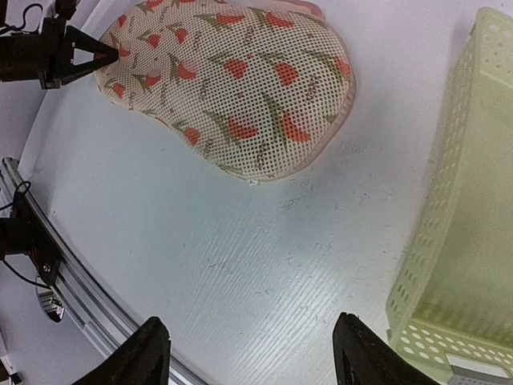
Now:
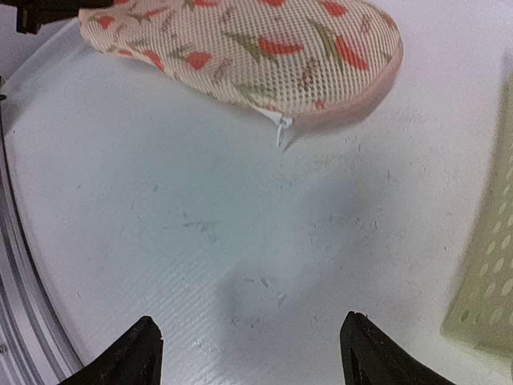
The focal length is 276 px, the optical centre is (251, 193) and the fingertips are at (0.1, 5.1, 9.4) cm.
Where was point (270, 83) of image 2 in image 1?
[237, 164]
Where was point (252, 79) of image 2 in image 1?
[226, 161]
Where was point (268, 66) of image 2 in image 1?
[234, 149]
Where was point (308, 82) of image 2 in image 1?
[260, 163]
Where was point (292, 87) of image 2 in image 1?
[251, 167]
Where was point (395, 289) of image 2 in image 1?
[348, 284]
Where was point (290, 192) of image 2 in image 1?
[268, 232]
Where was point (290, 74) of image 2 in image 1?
[249, 156]
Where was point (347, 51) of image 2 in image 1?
[291, 127]
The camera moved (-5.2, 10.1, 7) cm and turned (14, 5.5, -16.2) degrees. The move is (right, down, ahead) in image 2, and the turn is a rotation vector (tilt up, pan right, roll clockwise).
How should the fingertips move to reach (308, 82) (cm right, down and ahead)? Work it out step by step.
Same point in image 1: (260, 163)
Lens distortion: small
Corrected for the turn = (260, 163) rotated by (-14, -5.5, 16.2) degrees = (232, 230)
Parallax in y = 230 - 82 = 148 px
Pixels from centre = 230 - 193 = 37 px
Depth = (focal length × move down - pixels from centre × move ahead) / parallax = (276 × 10.1 - 37 × 7) / 148 = (2787.6 - 259) / 148 = 2528.6 / 148 = 17.1 cm
Right of the camera ≈ 3.8 cm
Down from the camera ≈ -7.4 cm
From the fingertips = (right, down, depth) - fingertips = (3.8, -7.4, 17.1) - (0.1, 5.1, 9.4) = (3.7, -12.5, 7.7) cm
Would closing now pinch that exact spot? no
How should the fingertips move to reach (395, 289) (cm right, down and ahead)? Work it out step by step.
Same point in image 1: (348, 284)
Lens distortion: too large to triangulate
Depth ≈ 14.5 cm
Right of the camera ≈ 8.8 cm
Down from the camera ≈ 5.9 cm
From the fingertips = (right, down, depth) - fingertips = (8.8, 5.9, 14.5) - (0.1, 5.1, 9.4) = (8.7, 0.8, 5.1) cm
Would closing now pinch that exact spot? no
